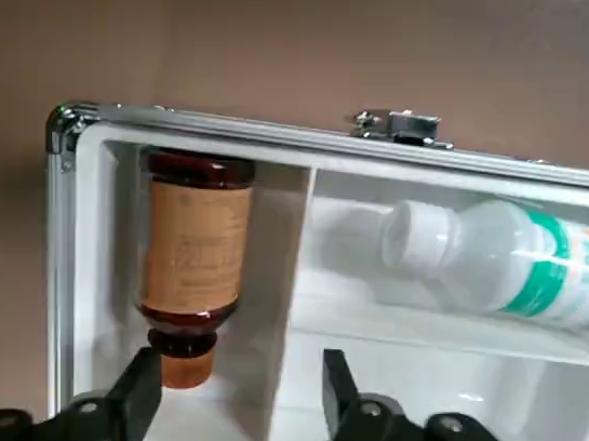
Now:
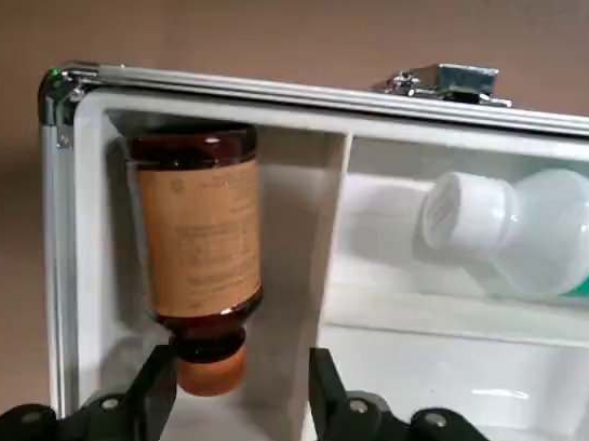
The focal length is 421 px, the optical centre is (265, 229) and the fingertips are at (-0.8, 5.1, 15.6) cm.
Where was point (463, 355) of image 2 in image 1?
[420, 361]
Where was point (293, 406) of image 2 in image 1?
[262, 400]
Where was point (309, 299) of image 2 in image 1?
[278, 307]
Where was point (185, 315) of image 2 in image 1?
[172, 311]
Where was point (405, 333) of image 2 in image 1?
[366, 339]
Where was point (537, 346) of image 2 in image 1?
[484, 355]
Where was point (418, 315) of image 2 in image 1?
[377, 323]
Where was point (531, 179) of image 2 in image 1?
[473, 209]
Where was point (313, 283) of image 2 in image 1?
[284, 292]
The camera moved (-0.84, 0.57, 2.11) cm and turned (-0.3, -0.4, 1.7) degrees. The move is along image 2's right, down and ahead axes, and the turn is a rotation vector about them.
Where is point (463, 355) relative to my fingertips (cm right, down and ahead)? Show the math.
Same point in image 1: (420, 361)
Lens distortion: small
Corrected for the turn = (420, 361) rotated by (0.3, 0.4, -1.7) degrees = (427, 354)
Shift in x = 427 - 463 = -36 px
Pixels from centre = 427 - 265 = 162 px
Depth = (focal length · move right - pixels from centre · move ahead) / shift = (421 · (-0.84) - 162 · 2.11) / (-36) = (-353.64 - 341.82) / (-36) = -695.46 / (-36) = 19.3 cm
Right of the camera = (x - centre x) · depth / focal length = (463 - 265) · 19.3 / 421 = 9.1 cm
Down from the camera = (y - centre y) · depth / focal length = (355 - 229) · 19.3 / 421 = 5.8 cm
From the fingertips = (right, down, depth) - fingertips = (9.1, 5.8, 19.3) - (-0.8, 5.1, 15.6) = (9.9, 0.7, 3.7) cm
Between the fingers? no
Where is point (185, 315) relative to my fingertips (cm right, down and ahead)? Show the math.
Same point in image 1: (172, 311)
Lens distortion: small
Corrected for the turn = (172, 311) rotated by (0.3, 0.4, -1.7) degrees = (178, 311)
Shift in x = 178 - 185 = -7 px, too small to triangulate
Estimated depth ≈ 13.2 cm
Right of the camera = (x - centre x) · depth / focal length = (185 - 265) · 13.2 / 421 = -2.5 cm
Down from the camera = (y - centre y) · depth / focal length = (315 - 229) · 13.2 / 421 = 2.7 cm
From the fingertips = (right, down, depth) - fingertips = (-2.5, 2.7, 13.2) - (-0.8, 5.1, 15.6) = (-1.7, -2.4, -2.4) cm
Between the fingers? no
